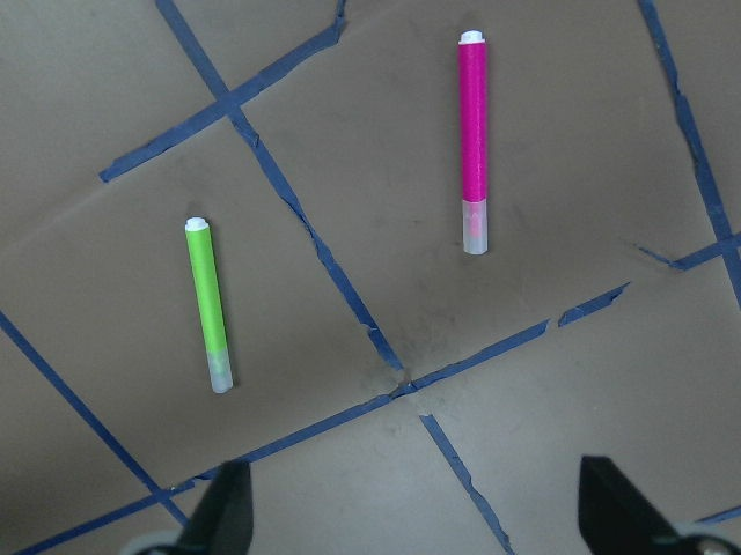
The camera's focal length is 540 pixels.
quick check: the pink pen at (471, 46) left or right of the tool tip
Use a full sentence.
From the hand's current position, the pink pen at (471, 46) is to the right.
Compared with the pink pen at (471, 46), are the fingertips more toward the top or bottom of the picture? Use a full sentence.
The fingertips are nearer the bottom of the picture than the pink pen at (471, 46).
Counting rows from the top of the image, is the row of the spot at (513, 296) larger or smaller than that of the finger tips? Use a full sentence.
The row number is smaller for the spot at (513, 296).
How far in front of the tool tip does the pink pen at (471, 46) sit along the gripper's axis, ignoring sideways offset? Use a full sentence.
Projected onto the approach axis, the distance from the fingertips to the pink pen at (471, 46) comes to 16.0 cm.
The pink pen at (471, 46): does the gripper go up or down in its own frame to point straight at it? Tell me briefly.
Go up.
